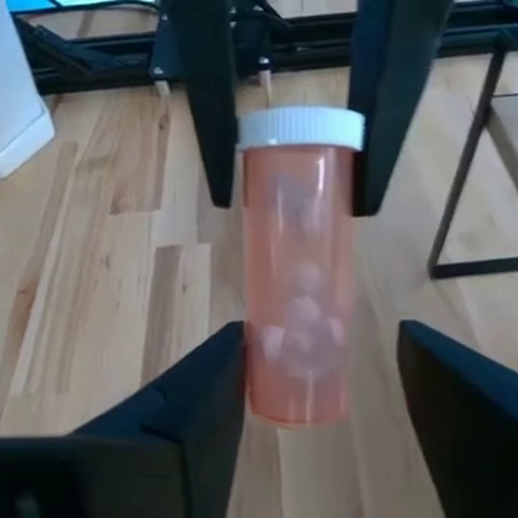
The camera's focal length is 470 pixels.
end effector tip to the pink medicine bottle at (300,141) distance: 46 mm
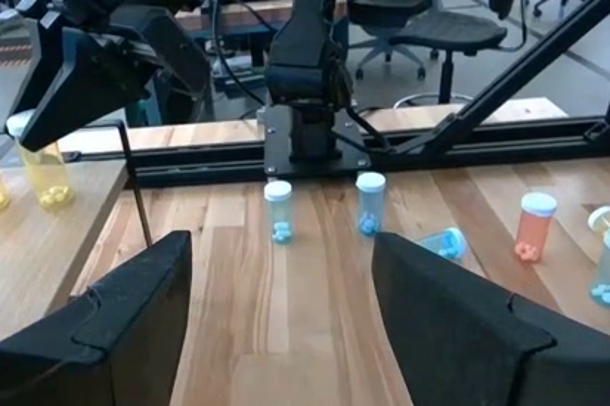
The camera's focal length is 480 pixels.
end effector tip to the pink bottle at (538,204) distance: 375 mm
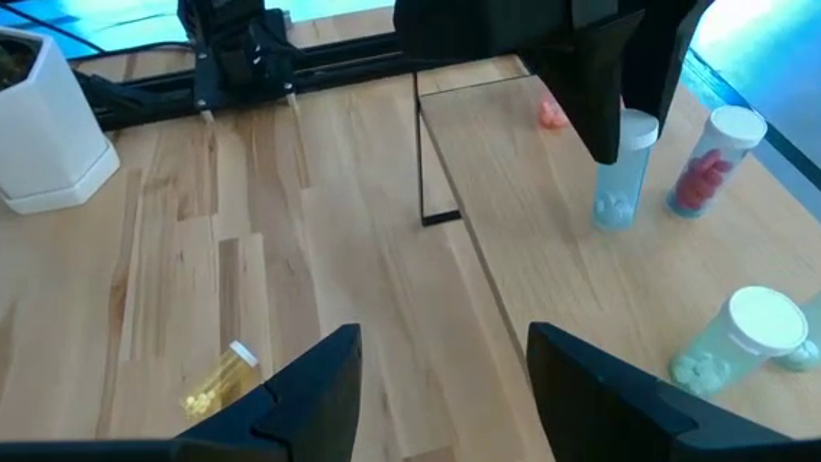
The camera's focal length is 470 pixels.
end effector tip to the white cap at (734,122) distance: 222 mm
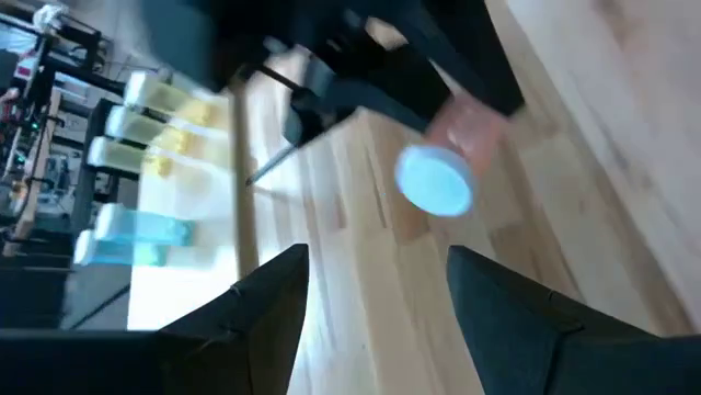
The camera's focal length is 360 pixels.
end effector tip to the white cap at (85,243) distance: 274 mm
